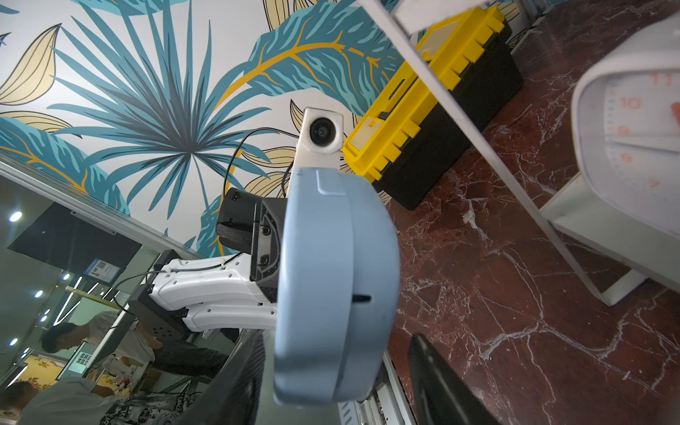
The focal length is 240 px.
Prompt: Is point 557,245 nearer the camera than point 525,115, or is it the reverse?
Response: Point 557,245

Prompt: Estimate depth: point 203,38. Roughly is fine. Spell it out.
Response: Forty-nine centimetres

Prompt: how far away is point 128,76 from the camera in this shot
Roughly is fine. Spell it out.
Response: Fifty centimetres

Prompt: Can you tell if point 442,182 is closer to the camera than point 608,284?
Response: No

